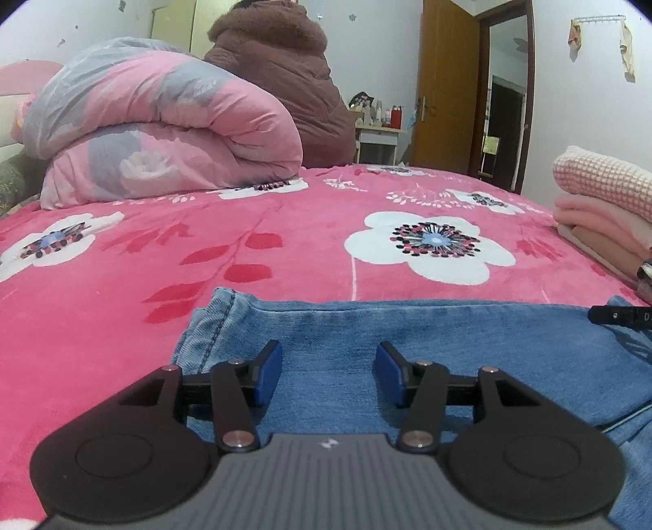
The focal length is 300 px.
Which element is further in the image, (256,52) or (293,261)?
(256,52)

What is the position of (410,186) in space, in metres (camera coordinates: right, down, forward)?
(0.199, -0.221, 0.692)

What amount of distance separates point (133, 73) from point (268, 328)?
0.710 m

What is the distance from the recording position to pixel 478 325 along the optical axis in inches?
7.41

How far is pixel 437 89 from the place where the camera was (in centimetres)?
189.4

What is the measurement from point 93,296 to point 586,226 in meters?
0.802

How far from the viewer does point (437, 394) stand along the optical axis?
3.06 inches

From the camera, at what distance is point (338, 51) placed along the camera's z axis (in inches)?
76.85

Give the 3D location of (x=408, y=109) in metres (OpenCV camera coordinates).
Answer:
(0.636, -1.345, 2.100)

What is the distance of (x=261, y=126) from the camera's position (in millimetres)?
567

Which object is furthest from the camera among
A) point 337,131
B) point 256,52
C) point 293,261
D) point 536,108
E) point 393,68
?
point 393,68

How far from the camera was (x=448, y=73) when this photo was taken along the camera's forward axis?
1.875 m

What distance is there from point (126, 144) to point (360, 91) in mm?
2120

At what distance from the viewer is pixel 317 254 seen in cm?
34.6

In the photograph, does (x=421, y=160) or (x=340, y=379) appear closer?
(x=340, y=379)

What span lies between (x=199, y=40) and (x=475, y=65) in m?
2.254

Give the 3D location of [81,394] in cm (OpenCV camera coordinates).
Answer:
(-15.1, 7.1, 12.9)

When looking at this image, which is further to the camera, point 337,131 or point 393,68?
point 393,68

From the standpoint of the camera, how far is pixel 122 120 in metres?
0.491

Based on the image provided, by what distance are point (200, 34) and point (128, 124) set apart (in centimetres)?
164.2

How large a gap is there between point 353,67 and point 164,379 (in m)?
2.603

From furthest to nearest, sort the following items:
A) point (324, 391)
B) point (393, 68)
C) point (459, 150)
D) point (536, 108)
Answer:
point (459, 150)
point (393, 68)
point (536, 108)
point (324, 391)

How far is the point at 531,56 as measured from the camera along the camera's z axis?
52.13 inches
